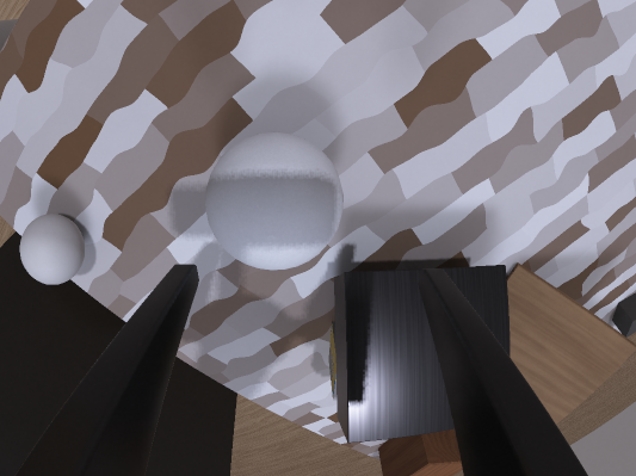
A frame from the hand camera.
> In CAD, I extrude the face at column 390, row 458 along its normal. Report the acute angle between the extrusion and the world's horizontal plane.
0°
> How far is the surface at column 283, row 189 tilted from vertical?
54°
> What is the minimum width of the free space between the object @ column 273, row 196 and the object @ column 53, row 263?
8.4 centimeters
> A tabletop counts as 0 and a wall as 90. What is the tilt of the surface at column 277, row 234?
8°
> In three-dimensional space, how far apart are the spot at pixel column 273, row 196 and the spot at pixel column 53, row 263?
12.6 centimeters
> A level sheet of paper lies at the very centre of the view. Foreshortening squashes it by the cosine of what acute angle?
33°
